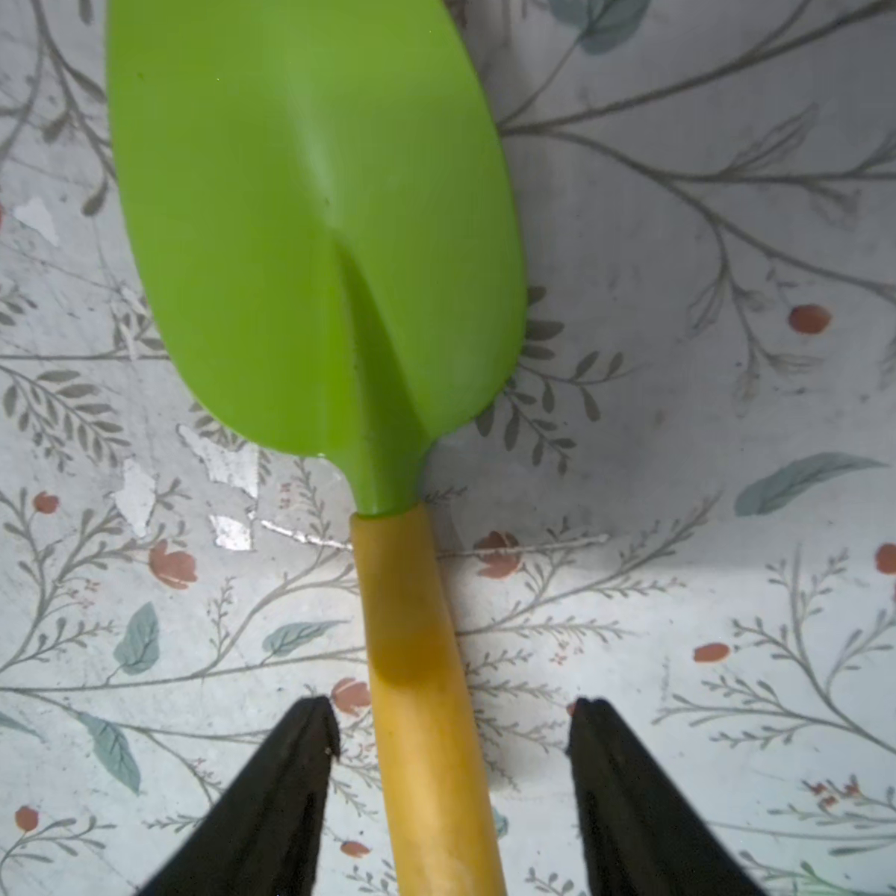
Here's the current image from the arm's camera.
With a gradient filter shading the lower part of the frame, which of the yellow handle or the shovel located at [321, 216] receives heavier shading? the yellow handle
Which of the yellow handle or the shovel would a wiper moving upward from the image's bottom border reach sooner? the yellow handle
